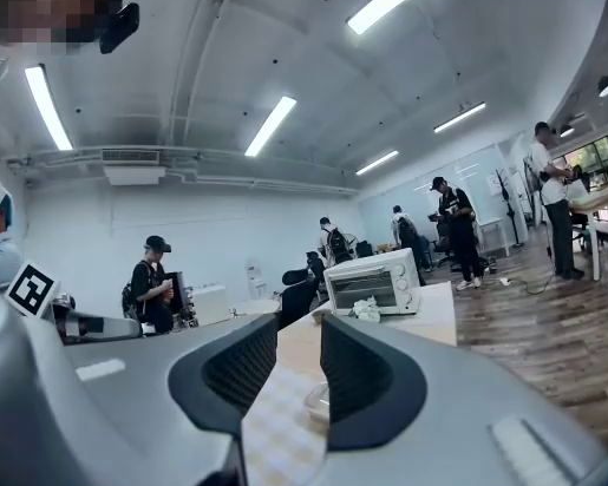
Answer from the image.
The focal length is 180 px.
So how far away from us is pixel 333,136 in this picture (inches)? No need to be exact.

I'd estimate 156 inches.

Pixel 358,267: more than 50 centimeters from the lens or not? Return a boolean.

true

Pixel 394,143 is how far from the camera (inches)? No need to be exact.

It's 175 inches away.

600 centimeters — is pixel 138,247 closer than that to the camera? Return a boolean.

true

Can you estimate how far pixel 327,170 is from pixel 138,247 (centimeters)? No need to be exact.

It comes to 506 centimeters.

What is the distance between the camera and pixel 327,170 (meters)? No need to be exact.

Maybe 5.12 meters.

